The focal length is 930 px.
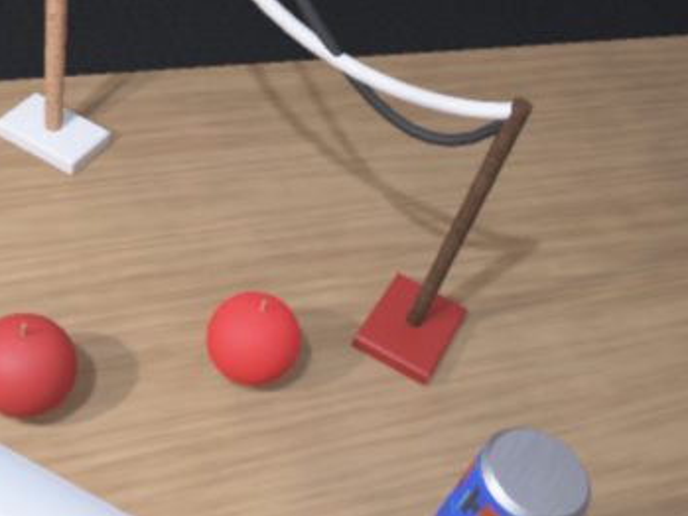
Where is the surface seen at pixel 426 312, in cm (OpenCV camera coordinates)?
(6.3, 4.3, 73.1)

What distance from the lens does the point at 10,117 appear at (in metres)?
0.789

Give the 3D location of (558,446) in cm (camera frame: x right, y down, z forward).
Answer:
(12.6, 11.1, 55.7)

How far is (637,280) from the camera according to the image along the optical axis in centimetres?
87.3

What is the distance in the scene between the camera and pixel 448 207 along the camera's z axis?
87.6 centimetres

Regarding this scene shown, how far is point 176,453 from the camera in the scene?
2.044 ft

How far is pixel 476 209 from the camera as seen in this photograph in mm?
653

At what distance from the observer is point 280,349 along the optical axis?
2.110 feet

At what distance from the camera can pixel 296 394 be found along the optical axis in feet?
2.246

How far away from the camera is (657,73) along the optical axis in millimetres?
1135

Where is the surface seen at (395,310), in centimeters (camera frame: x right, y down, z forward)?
(4.0, 4.2, 74.9)

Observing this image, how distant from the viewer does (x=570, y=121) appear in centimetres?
102.4
